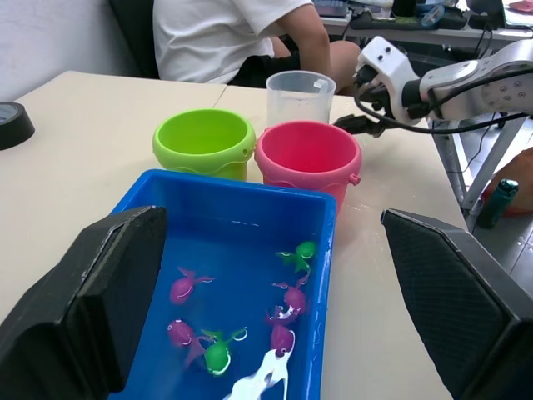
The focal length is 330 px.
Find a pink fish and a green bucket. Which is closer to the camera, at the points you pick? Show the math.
Pink fish: at (180, 332), depth ≈ 26.5 cm
Green bucket: at (210, 142), depth ≈ 44.9 cm
Compare the depths: 26.5 < 44.9
Closer to the camera: pink fish
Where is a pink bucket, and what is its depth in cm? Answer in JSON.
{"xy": [302, 154], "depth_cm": 42.1}
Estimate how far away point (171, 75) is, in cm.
99.3
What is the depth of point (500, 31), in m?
1.00
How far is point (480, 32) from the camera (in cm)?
100.7
